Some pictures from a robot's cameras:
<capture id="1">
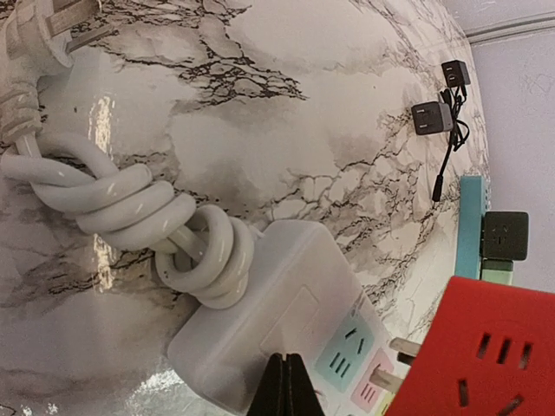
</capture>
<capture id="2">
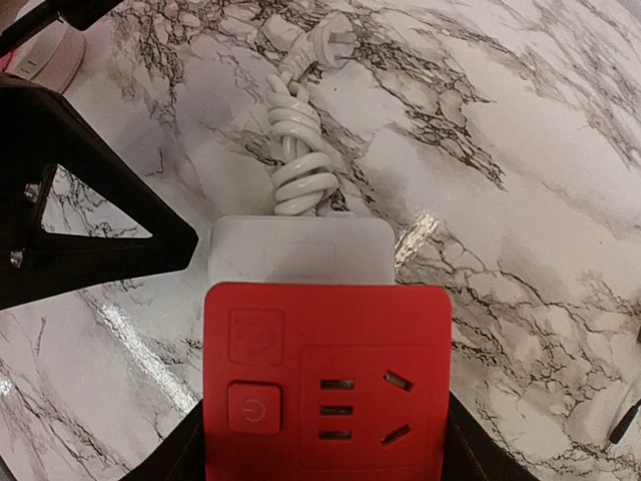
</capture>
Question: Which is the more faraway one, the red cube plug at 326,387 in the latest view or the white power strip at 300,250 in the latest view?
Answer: white power strip

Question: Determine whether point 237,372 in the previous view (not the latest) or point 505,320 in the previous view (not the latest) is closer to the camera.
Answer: point 505,320 in the previous view (not the latest)

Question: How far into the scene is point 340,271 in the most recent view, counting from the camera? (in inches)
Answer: 5.4

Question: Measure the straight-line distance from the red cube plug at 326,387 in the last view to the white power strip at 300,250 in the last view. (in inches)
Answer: 2.8

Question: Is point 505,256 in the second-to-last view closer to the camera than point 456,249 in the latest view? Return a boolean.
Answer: False

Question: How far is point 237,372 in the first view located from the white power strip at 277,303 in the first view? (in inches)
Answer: 1.1

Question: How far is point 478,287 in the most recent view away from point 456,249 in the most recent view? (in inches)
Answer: 0.9

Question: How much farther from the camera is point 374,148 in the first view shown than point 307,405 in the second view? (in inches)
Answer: 4.7

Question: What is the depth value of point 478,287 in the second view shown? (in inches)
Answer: 6.4

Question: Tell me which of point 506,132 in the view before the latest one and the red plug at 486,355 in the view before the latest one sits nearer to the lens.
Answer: red plug at 486,355 in the view before the latest one

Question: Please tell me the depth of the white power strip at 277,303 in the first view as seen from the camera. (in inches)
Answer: 3.8

